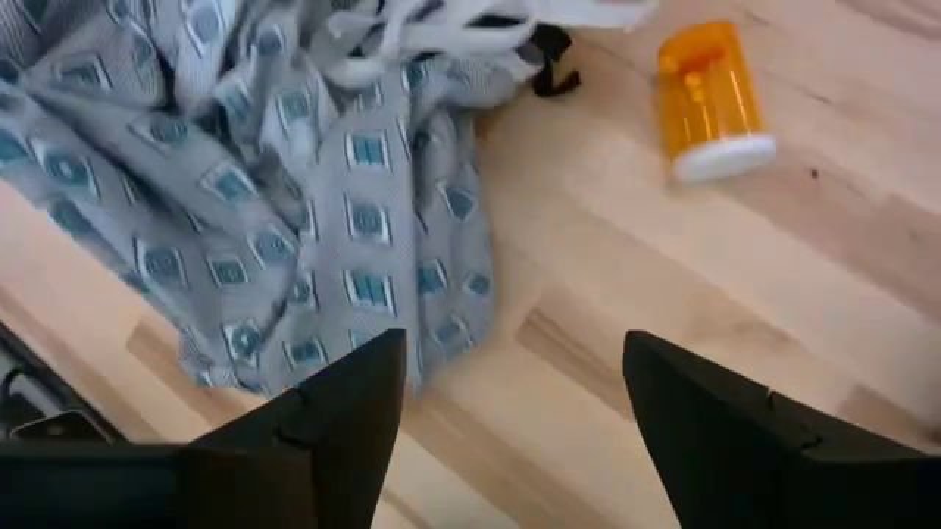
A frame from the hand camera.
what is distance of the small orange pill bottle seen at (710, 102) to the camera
Roughly 9.1 inches.
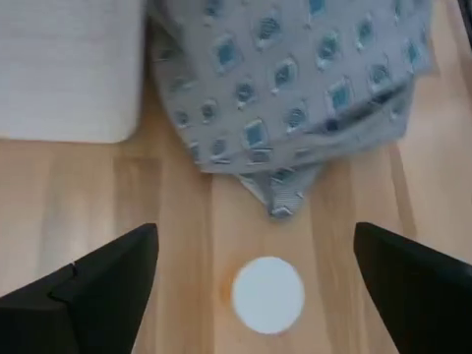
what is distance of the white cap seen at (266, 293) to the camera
Roughly 8.2 inches.
